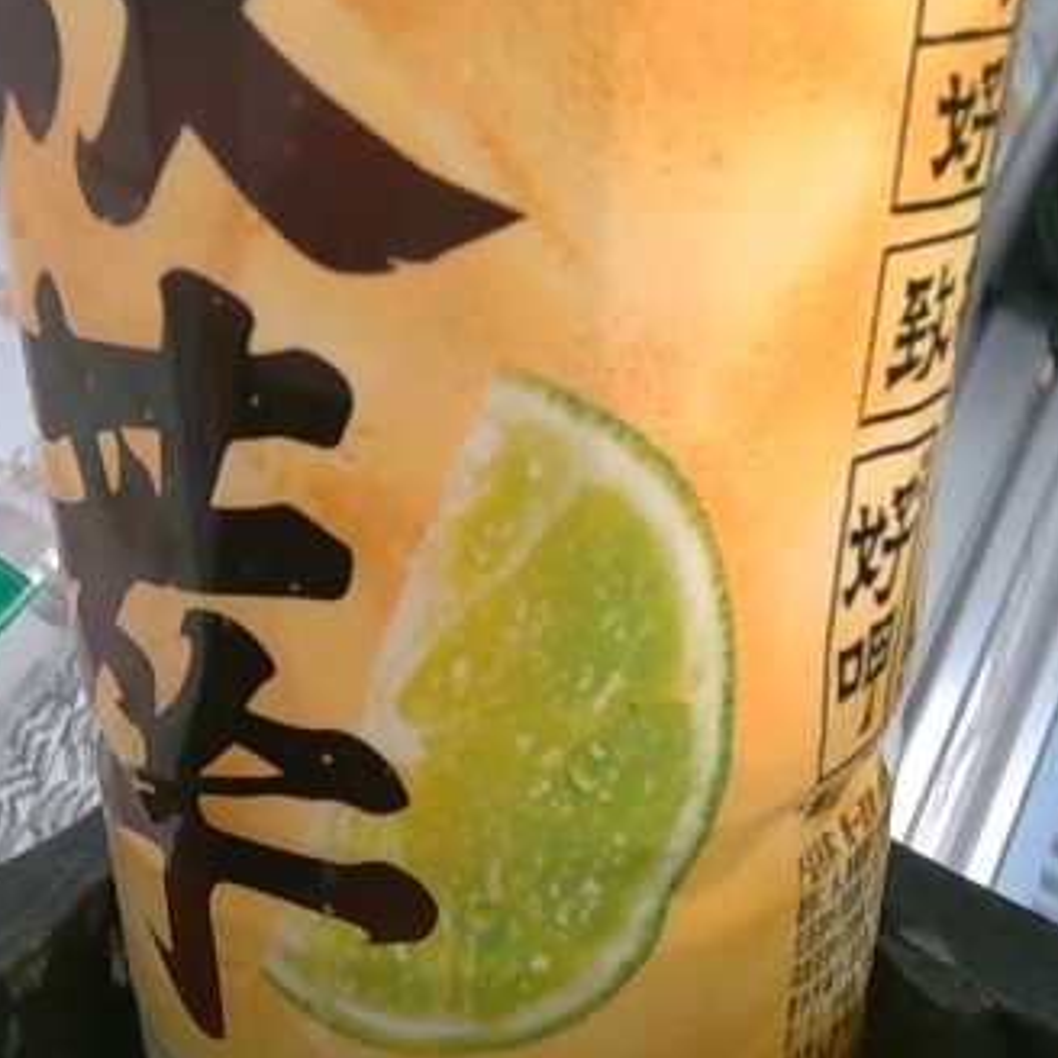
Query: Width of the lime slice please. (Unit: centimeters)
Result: 1.9 centimeters
